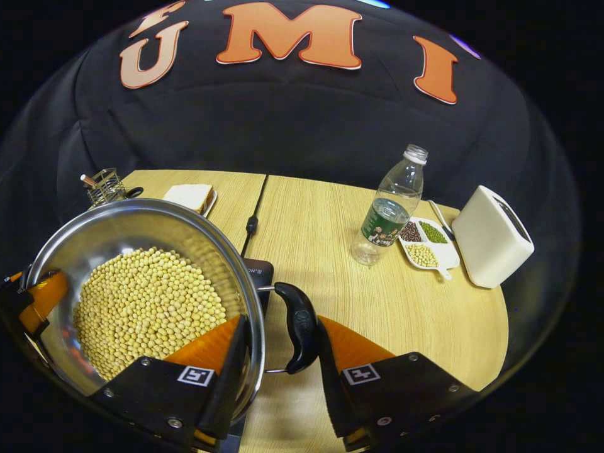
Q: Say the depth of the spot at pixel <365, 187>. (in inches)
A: 24.9 inches.
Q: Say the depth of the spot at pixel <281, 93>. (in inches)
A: 15.7 inches.
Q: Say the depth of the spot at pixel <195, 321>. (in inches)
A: 5.9 inches.
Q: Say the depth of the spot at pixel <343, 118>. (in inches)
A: 18.6 inches.
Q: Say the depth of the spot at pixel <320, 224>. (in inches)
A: 16.4 inches.
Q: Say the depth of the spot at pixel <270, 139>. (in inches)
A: 19.5 inches.
